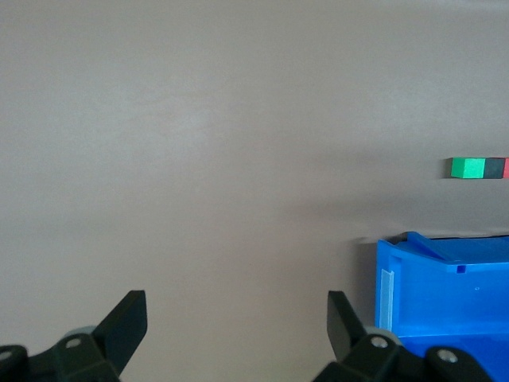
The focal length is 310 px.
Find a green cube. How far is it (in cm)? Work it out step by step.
Pixel: (465, 167)
Opposite edges: (468, 157), (468, 177)
Size in the image = 177 - 157 = 20 px
Real size ≈ 3.5 cm
Distance = focal length · real size / size in the image = 310 · 3.5 / 20 = 54.2 cm
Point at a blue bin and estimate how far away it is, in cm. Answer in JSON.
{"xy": [442, 288], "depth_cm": 59.7}
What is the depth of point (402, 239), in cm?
58.5
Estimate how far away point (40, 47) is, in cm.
54.1
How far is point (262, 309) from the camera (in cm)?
61.4
